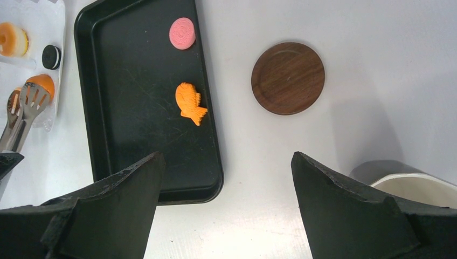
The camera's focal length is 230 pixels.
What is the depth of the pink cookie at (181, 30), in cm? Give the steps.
Real span ~ 4.6 cm
Edge pixels: (180, 18), (184, 49)
Apparent span = sqrt((184 - 180)**2 + (49 - 18)**2) = 31 px
Distance = focal length * real span / apparent span = 230 * 4.6 / 31 = 34.1 cm
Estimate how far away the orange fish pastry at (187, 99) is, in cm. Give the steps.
Real span ~ 6.3 cm
Edge pixels: (180, 83), (199, 125)
Apparent span = sqrt((199 - 180)**2 + (125 - 83)**2) = 46 px
Distance = focal length * real span / apparent span = 230 * 6.3 / 46 = 31.5 cm
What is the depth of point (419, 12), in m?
0.236
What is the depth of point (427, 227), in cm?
4.9
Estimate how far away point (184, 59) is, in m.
0.343
